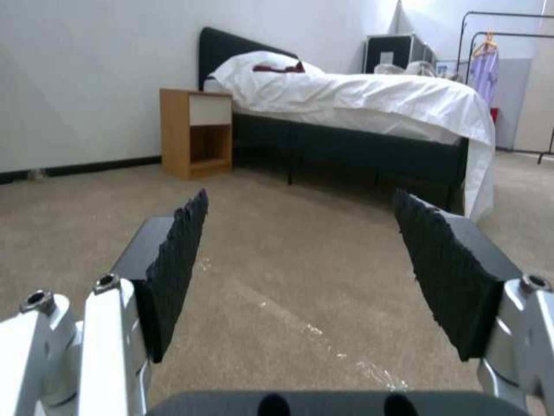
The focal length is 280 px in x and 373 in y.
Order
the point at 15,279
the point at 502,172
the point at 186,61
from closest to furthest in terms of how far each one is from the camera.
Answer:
1. the point at 15,279
2. the point at 186,61
3. the point at 502,172

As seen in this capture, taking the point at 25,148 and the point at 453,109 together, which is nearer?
the point at 453,109

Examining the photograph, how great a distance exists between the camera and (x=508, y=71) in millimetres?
4714

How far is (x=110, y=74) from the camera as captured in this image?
6.060 feet

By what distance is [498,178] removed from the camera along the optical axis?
2.71 metres

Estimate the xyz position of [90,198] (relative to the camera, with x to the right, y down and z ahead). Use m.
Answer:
(-0.964, -0.031, 1.437)

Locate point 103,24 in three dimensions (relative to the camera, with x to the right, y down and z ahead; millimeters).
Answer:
(-1110, -868, 1776)

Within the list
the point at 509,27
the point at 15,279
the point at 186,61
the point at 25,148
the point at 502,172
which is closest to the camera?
the point at 15,279

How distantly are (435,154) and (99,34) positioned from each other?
2041mm

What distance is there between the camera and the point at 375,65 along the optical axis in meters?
4.99

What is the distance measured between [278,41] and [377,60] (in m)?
2.59

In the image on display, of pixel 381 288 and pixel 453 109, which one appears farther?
pixel 453 109

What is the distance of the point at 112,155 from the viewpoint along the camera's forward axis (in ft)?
6.27

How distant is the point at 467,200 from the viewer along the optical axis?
128.6cm

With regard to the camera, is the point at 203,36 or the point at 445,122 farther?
the point at 203,36

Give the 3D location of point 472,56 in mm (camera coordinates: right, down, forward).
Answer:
(2485, -1436, 3563)

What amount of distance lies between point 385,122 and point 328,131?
345 millimetres

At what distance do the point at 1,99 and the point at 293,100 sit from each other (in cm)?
158.8

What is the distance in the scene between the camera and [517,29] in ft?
14.67

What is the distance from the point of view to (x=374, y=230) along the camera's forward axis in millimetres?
1343

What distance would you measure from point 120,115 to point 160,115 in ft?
0.89

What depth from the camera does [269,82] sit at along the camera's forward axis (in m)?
1.96

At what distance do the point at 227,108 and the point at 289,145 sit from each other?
50.4 centimetres
